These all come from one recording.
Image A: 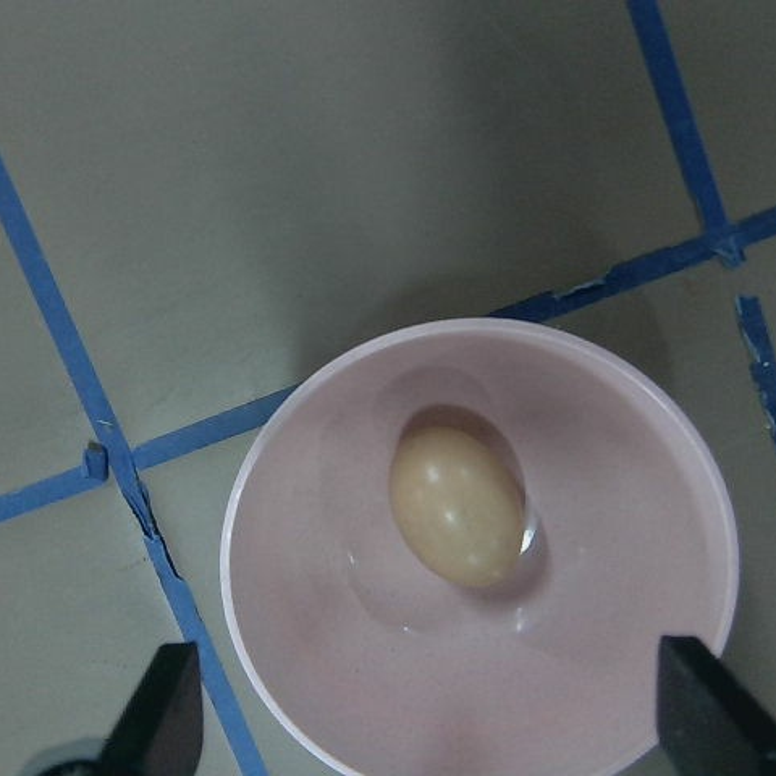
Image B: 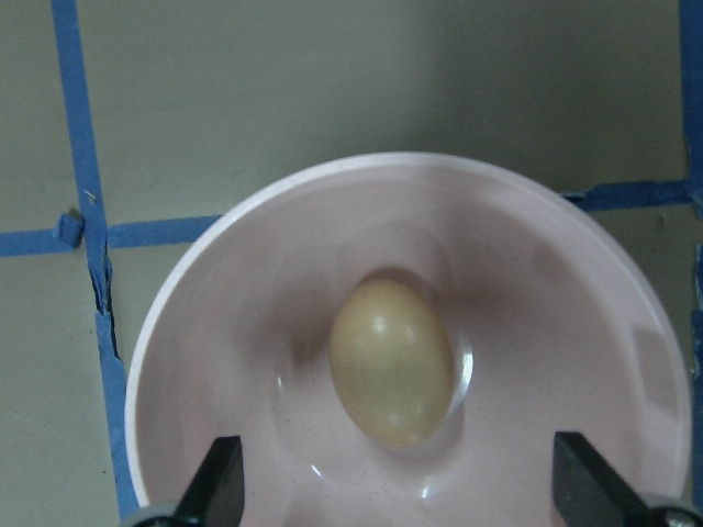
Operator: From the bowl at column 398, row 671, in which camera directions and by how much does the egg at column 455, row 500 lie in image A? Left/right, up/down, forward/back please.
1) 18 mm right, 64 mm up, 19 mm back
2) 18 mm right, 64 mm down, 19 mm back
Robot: 1) 18 mm right, 64 mm up, 19 mm back
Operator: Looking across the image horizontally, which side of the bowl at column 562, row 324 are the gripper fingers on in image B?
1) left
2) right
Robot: 1) left
